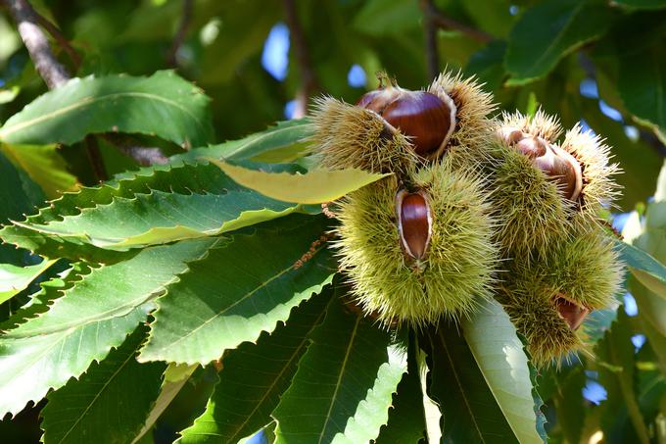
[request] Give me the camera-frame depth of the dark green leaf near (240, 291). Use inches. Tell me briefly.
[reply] Depth: 18.0 inches.
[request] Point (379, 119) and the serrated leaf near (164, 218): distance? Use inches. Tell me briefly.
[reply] Looks like 3.5 inches.
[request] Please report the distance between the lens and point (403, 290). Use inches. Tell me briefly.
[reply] Approximately 17.7 inches.
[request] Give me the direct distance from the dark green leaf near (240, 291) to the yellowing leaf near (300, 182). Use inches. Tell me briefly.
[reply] Estimated: 2.4 inches.
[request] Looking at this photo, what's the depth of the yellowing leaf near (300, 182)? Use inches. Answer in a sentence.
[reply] The yellowing leaf near (300, 182) sits about 16.3 inches away.
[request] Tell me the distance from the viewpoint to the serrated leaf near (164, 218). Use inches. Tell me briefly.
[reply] Somewhere near 18.7 inches.
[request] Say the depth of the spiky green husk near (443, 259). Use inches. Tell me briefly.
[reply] About 17.7 inches.
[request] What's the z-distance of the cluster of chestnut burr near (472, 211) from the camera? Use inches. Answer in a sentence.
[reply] It's 17.9 inches away.
